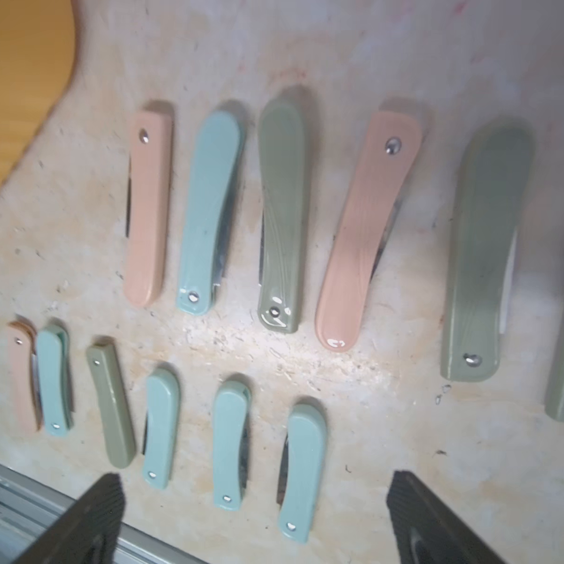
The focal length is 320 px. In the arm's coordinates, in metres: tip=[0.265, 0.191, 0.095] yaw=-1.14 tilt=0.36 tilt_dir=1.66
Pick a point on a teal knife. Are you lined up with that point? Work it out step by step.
Teal knife: pixel (220, 139)
Going straight down, the gripper lands at: (315, 344)
Offset right in the picture ≈ -0.048 m
Offset up in the picture ≈ 0.095 m
Picture right, in the arm's axes = (cos(yaw), sin(yaw)) = (cos(-1.14), sin(-1.14)) = (0.418, -0.909)
Picture up, in the arm's axes = (-sin(yaw), cos(yaw)) = (0.909, 0.418)
Move = offset right × picture right + offset up × picture up = -0.048 × (0.418, -0.909) + 0.095 × (0.909, 0.418) = (0.066, 0.083) m
Target = tip + move = (0.265, 0.191) + (0.066, 0.083) = (0.331, 0.274) m
Length of the move = √(0.066² + 0.083²) = 0.106 m
Lined up (within 0.02 m)? 0.106 ≥ 0.02, so no
